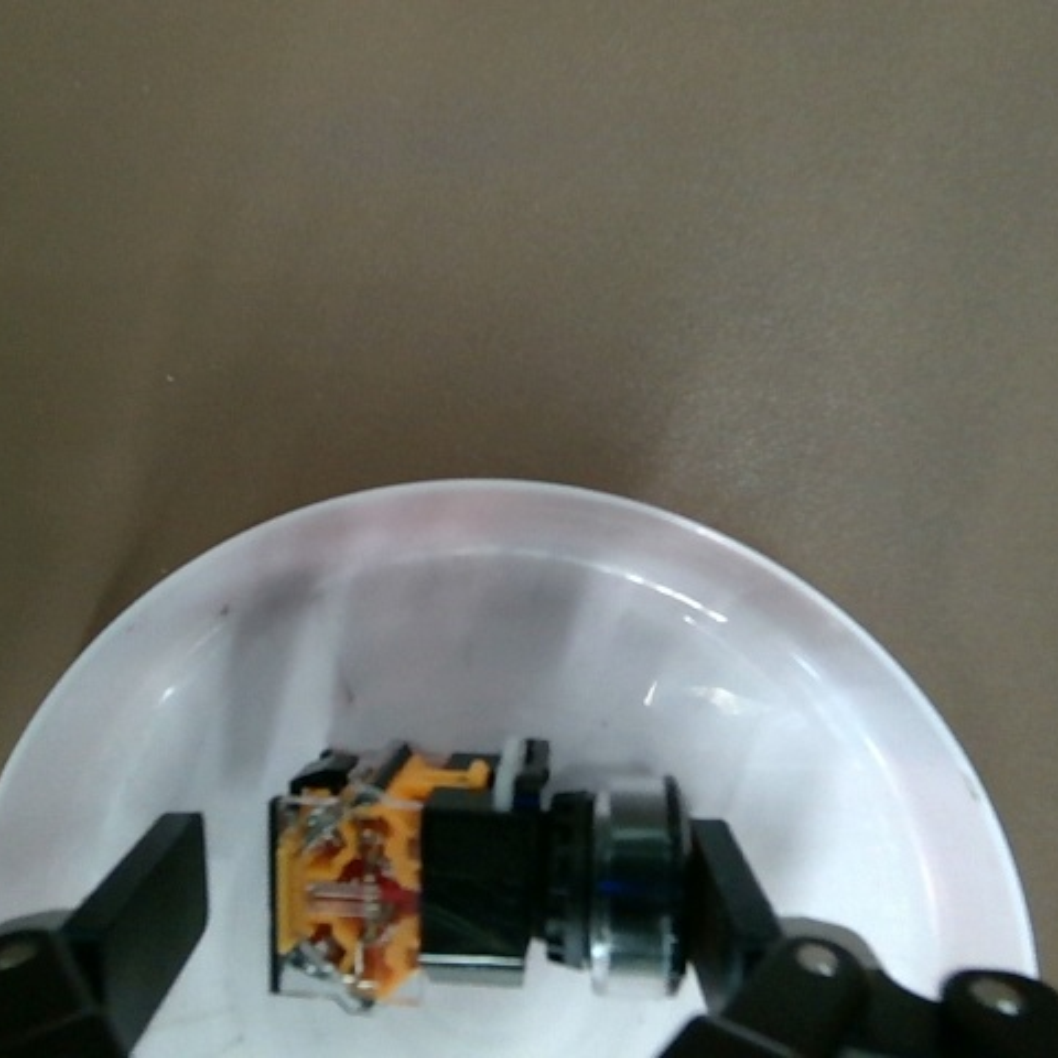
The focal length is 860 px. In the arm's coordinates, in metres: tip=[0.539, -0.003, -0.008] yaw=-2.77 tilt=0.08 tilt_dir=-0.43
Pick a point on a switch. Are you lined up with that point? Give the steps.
Switch: pixel (463, 884)
Where the gripper would land: (454, 842)
Error right in the image ≈ 0.006 m
Error up in the image ≈ 0.006 m, ignoring height (the point only appears below the landing spot because of the viewpoint)
Image right, in the arm's axes = (cos(yaw), sin(yaw)) = (cos(-2.77), sin(-2.77)) = (-0.932, -0.363)
Image up, in the arm's axes = (-sin(yaw), cos(yaw)) = (0.363, -0.932)
Move = error right × image right + error up × image up = 0.006 × (-0.932, -0.363) + 0.006 × (0.363, -0.932) = (-0.003, -0.008) m
Goal = tip + move = (0.539, -0.003) + (-0.003, -0.008) = (0.536, -0.011) m
Distance to move = √((-0.003)² + (-0.008)²) = 0.009 m
Lined up (within 0.02 m)? 0.009 < 0.02, so yes
